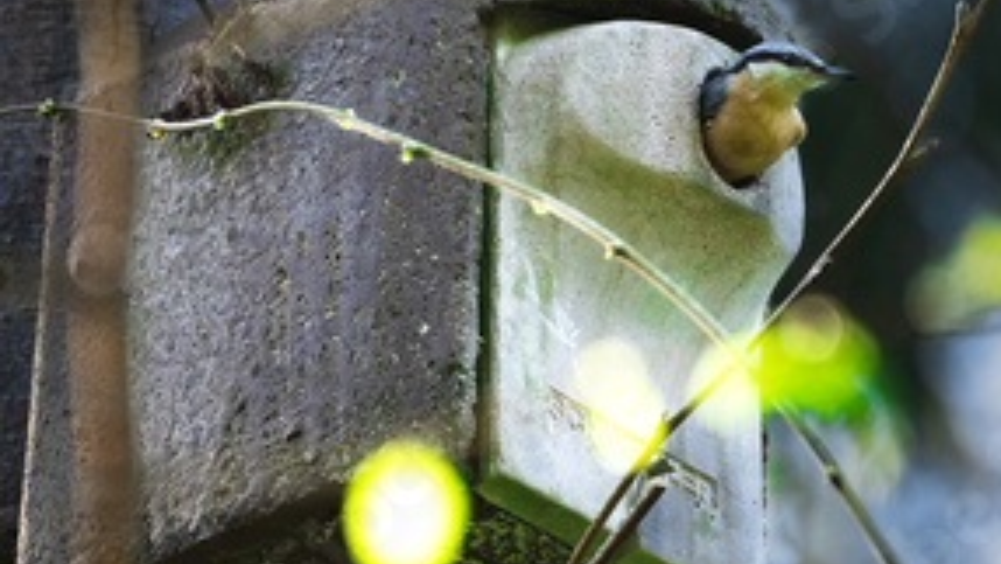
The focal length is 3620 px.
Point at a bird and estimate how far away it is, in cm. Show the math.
Position in the image: (757, 106)
Opposite edges: (715, 169), (803, 47)
Size in the image = √((803 - 715)² + (169 - 47)²) = 150 px
Physical size ≈ 4.2 cm
Distance from the camera = focal length × physical size / size in the image = 3620 × 4.2 / 150 = 101.4 cm
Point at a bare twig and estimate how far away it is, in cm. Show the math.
Position in the image: (428, 155)
Opposite edges: (8, 106), (729, 338)
Size in the image = √((729 - 8)² + (338 - 106)²) = 757 px
Physical size ≈ 19.0 cm
Distance from the camera = focal length × physical size / size in the image = 3620 × 19.0 / 757 = 90.9 cm
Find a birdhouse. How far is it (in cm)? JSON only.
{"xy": [439, 327], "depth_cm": 95.4}
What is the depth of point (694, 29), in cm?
104.3
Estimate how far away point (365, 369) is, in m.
0.958
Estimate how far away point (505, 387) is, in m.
0.948
